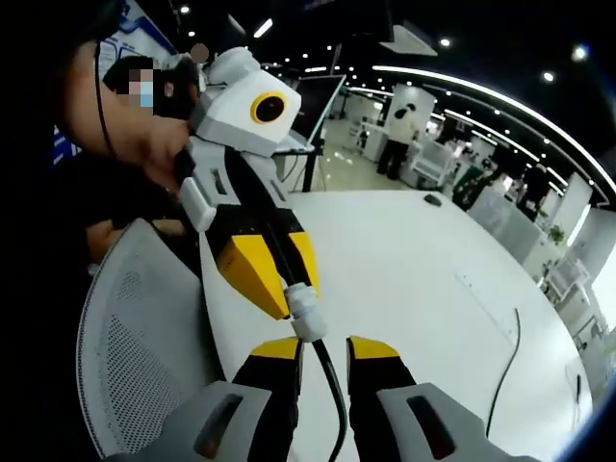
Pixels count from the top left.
Question: What's nearer the camera in this picture, the spot at pixel <168, 375> or the spot at pixel <320, 162>? Return JSON.
Answer: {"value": "spot at pixel <168, 375>"}

Question: what depth is the spot at pixel <465, 321> at
I need it in inches. Return JSON.
Answer: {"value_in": 13.5}

Question: Please determine whether the spot at pixel <320, 83> is closer to the camera than the spot at pixel <403, 141>. Return JSON.
Answer: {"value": true}

Question: what is distance between the spot at pixel <465, 321> and the spot at pixel <347, 220>
I need it in inches. Return JSON.
Answer: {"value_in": 16.0}

Question: How much distance separates the camera from the spot at pixel <332, 208>? I need it in inches. Return JSON.
Answer: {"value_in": 23.5}

Question: Estimate the distance between the camera and the spot at pixel <347, 220>. I need it in inches. Return JSON.
Answer: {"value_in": 21.9}

